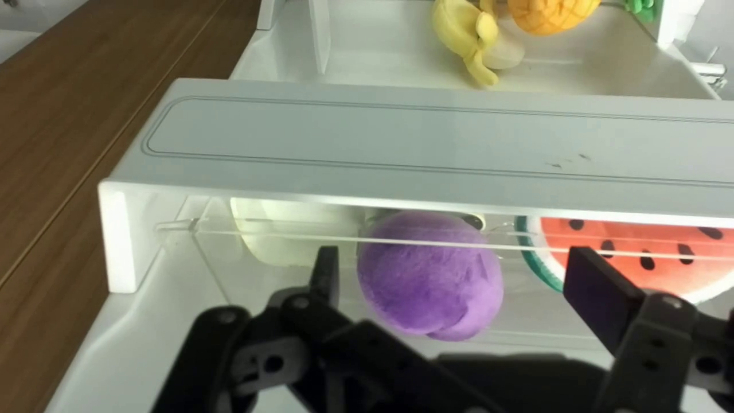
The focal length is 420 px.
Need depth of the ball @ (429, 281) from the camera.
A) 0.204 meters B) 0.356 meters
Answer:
A
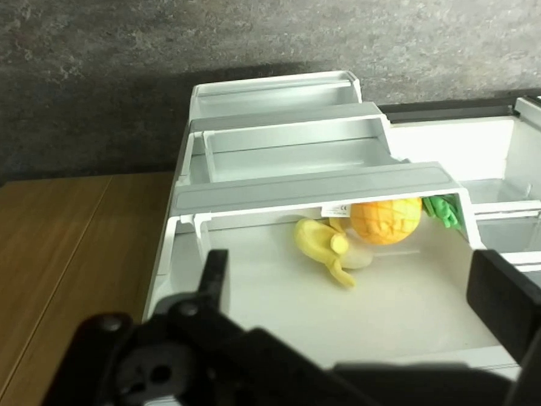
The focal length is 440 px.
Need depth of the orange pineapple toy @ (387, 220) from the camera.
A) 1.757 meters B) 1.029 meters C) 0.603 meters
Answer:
C
